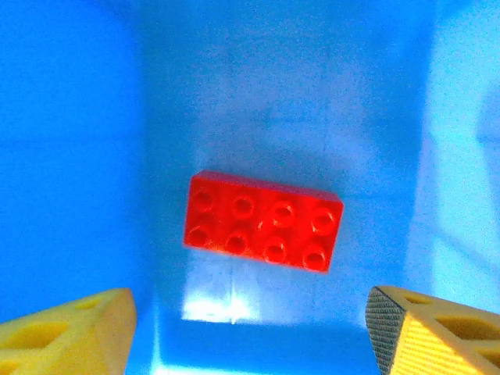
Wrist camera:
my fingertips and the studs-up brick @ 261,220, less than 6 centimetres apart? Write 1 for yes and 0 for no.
1
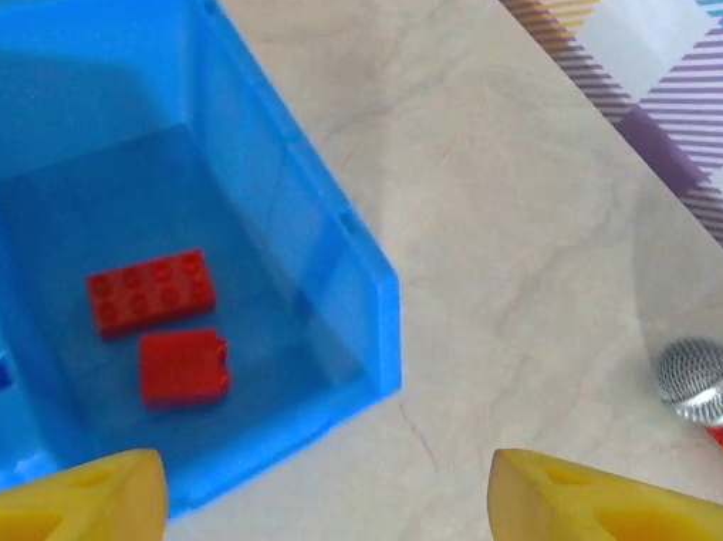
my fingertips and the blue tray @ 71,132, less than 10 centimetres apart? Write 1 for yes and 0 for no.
0
